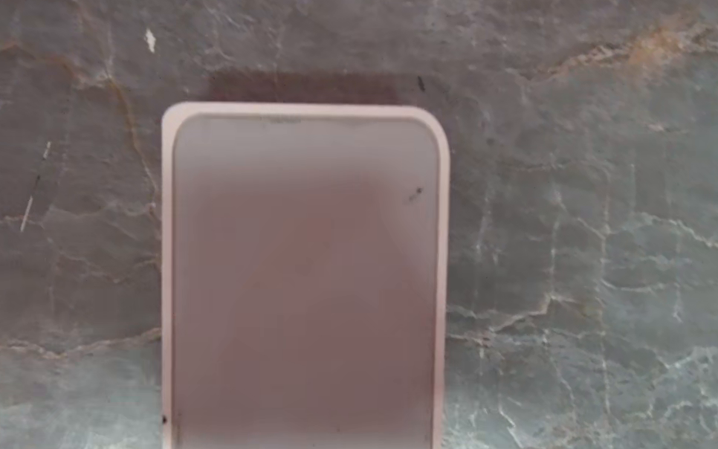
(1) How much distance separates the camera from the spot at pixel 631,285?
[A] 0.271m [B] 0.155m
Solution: B
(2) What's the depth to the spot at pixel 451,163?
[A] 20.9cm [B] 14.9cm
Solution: B
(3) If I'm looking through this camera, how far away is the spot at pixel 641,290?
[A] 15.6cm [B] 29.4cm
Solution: A
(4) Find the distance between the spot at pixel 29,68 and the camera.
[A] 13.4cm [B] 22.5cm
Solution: A
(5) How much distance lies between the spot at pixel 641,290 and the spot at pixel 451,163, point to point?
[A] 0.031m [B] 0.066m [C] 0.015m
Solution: B
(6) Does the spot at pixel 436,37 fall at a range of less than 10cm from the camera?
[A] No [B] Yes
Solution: A
